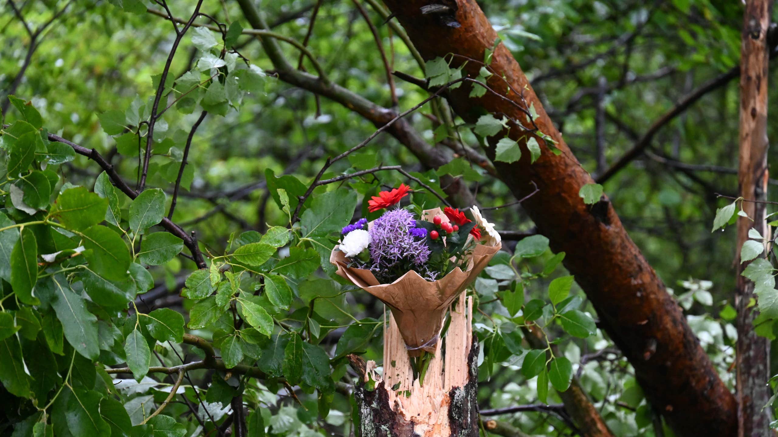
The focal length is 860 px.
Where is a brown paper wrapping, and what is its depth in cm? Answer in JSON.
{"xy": [418, 293], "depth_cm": 145.8}
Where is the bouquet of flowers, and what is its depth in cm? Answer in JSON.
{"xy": [415, 261], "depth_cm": 149.0}
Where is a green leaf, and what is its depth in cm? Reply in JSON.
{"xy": [74, 317], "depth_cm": 127.9}
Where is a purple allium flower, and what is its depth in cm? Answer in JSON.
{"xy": [396, 241], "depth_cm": 147.8}
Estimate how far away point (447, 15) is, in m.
1.879
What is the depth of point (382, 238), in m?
1.486
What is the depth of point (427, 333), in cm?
152.7
